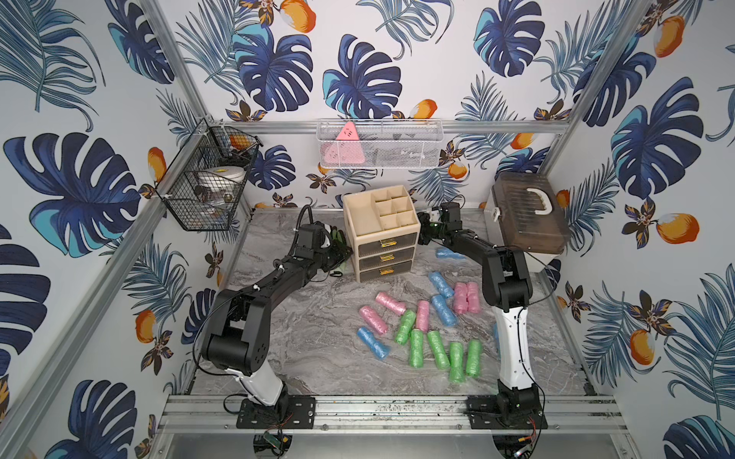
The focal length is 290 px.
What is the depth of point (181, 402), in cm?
78.6
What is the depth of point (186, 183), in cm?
79.8
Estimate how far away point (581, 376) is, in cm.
83.2
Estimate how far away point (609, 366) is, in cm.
79.9
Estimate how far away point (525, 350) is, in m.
0.66
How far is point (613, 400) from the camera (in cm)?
78.6
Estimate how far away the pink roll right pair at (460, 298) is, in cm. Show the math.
Edges: (460, 282), (460, 314)
True span ≈ 11.1 cm
Span in the image = 314 - 282 = 32 px
Depth = focal length × true span / span in the image = 290 × 11.1 / 32 = 100.6 cm
